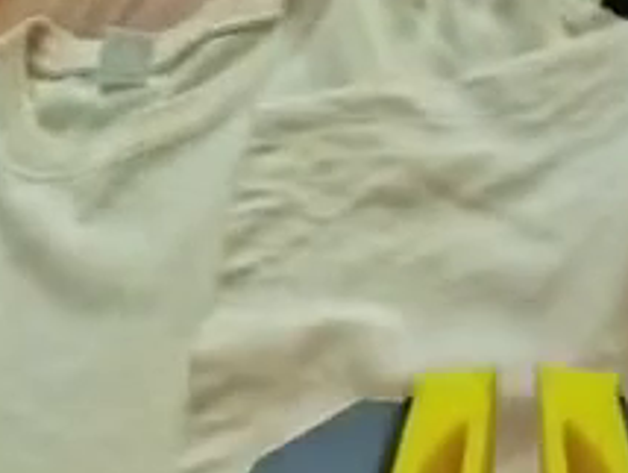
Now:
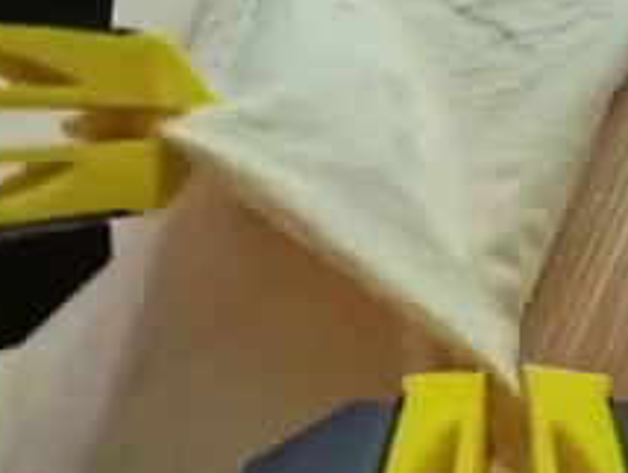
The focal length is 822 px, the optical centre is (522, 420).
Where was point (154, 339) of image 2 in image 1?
out of view
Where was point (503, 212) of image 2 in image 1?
hidden
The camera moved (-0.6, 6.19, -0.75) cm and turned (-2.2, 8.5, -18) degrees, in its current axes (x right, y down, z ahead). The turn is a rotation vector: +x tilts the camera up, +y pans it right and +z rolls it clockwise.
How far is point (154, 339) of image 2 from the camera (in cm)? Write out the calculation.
Match in image 1: out of view, so can't triangulate
Depth by eye ≈ 20.9 cm
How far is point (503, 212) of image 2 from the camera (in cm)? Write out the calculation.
Match in image 1: hidden, so can't triangulate
Depth by eye ≈ 23.1 cm
